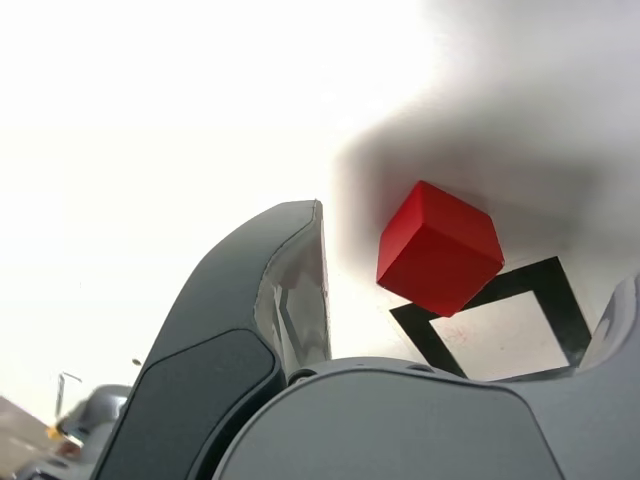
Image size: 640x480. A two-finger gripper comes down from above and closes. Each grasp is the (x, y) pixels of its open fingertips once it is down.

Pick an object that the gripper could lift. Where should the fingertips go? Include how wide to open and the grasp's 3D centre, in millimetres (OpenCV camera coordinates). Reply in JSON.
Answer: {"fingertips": [[409, 150], [494, 280]], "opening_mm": 86, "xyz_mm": [66, -9, 187]}

